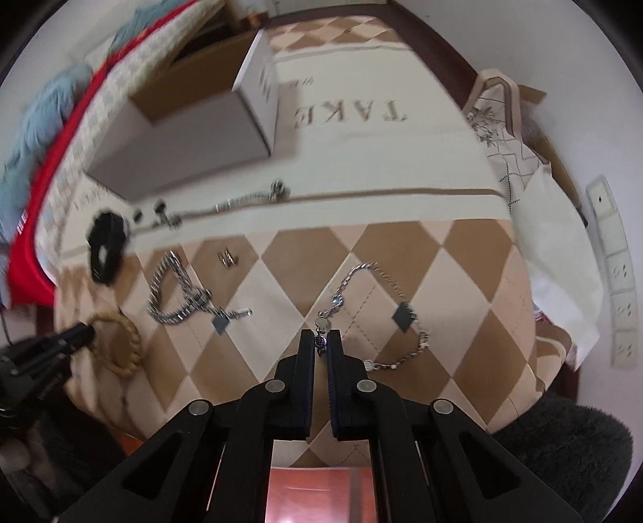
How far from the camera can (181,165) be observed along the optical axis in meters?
0.168

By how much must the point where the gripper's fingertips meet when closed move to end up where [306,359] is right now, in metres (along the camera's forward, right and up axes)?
(-0.033, -0.006, 0.002)

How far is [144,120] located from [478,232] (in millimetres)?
368

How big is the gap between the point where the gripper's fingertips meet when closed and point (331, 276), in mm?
42

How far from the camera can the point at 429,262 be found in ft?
0.473

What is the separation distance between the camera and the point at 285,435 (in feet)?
0.215

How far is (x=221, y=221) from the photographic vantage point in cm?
17.5

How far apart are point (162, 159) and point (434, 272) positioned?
0.219m

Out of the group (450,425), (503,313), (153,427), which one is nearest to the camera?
(450,425)

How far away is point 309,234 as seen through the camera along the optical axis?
0.161 m

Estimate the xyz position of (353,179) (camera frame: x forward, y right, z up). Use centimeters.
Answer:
(16.4, 2.4, 6.6)

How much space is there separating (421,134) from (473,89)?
0.453 m

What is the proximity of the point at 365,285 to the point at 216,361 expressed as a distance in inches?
4.42

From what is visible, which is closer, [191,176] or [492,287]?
[492,287]

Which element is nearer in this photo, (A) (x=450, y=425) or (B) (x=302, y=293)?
(A) (x=450, y=425)

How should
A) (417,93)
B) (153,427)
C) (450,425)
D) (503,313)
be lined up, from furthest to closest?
(417,93)
(153,427)
(503,313)
(450,425)

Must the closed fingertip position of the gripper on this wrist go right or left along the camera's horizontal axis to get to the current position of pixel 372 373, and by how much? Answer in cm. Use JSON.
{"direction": "right", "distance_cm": 3.0}

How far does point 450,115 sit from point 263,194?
18.0cm

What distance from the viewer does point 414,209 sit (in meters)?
0.153

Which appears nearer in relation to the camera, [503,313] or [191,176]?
[503,313]

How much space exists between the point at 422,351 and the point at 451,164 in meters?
0.136

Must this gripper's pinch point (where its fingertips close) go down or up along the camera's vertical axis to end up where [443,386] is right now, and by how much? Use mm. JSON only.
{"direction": "down", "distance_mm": 33}

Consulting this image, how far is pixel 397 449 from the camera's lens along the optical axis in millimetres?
50

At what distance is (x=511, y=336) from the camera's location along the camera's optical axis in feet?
0.405

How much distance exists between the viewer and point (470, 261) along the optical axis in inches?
5.48

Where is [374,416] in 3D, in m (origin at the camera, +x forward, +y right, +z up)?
(0.065, 0.017, -0.044)

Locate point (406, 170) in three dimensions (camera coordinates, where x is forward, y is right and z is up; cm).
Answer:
(16.0, 6.3, 7.4)
